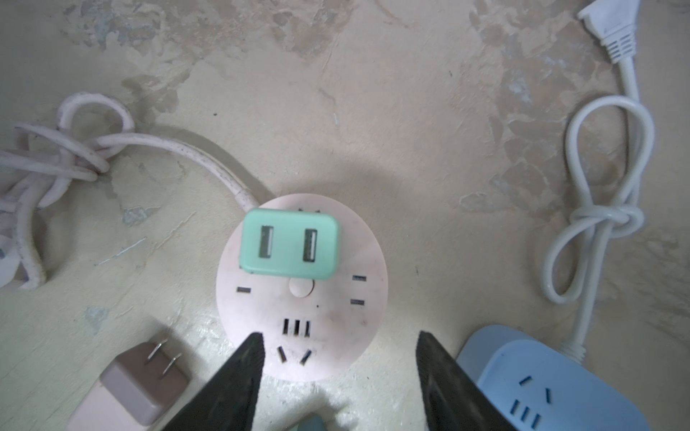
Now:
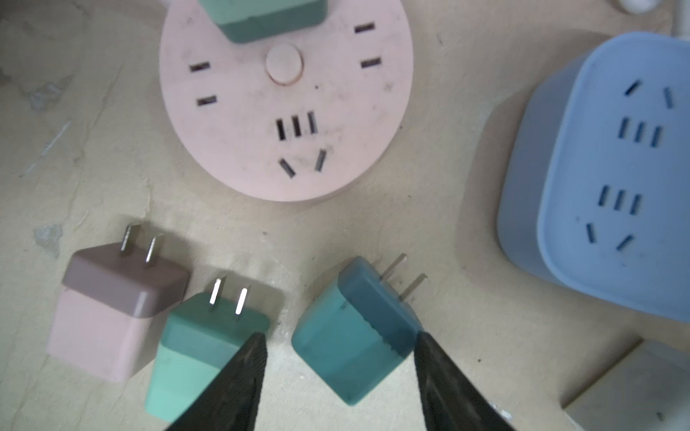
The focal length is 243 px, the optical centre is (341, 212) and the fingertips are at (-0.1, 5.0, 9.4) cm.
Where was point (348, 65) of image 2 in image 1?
[342, 299]
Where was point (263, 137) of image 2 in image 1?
[272, 327]
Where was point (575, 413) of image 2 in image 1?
out of view
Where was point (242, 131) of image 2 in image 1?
[260, 319]
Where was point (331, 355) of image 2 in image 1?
out of view
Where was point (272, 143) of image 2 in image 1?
[277, 334]
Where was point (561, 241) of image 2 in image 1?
out of view
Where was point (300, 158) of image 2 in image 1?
[293, 351]
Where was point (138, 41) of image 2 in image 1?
[211, 201]
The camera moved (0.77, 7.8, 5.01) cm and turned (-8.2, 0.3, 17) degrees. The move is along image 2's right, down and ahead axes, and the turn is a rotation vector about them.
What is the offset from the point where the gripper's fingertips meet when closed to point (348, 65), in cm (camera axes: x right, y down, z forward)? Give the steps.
Same point in image 1: (342, 299)
Lens distortion: small, but non-square pixels can throw off triangulation
Estimated depth ≈ 9.5 cm
Right of the camera ≈ 0.3 cm
Down from the camera ≈ -5.4 cm
Offset = (right, down, depth) - fingertips = (0.3, -5.4, 9.5) - (-0.1, 5.0, 9.4) = (0.4, -10.4, 0.1) cm
Between the fingers? no
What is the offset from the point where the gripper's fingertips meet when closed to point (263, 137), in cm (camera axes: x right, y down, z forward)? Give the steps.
Same point in image 1: (272, 327)
Lens distortion: small, but non-square pixels can throw off triangulation
Estimated depth ≈ 9.6 cm
Right of the camera ≈ -3.1 cm
Down from the camera ≈ -2.8 cm
Offset = (right, down, depth) - fingertips = (-3.1, -2.8, 9.6) - (-0.1, 5.0, 9.4) = (-3.0, -7.8, 0.2) cm
Between the fingers? no
